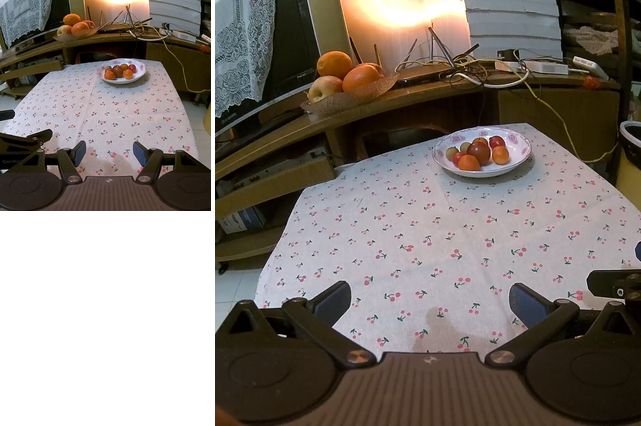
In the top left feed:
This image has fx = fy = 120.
[request] camera to the spot at pixel (96,21) distance pls
[reply] Around 69.1 centimeters
[request] Find the distance between the spot at pixel (199,131) and the camera.
[reply] Around 51.0 centimeters
[request] Tell which is farther away: the apple at (64,30) or the cherry-print tablecloth at (109,110).
[reply] The apple
[request] How far off is the spot at pixel (42,160) from whoever took this picture?
[reply] Around 6.7 centimeters
[request] Give an estimate of the distance between the cherry-print tablecloth at (109,110) and the spot at pixel (72,34).
[reply] Around 39.2 centimeters
[request] Which is nearer to the camera, would you say: the spot at pixel (72,34) or the spot at pixel (120,55)?
[reply] The spot at pixel (72,34)
[request] Quick one: the spot at pixel (101,127) nearer the lens than the spot at pixel (209,154)? Return a boolean.
[reply] True
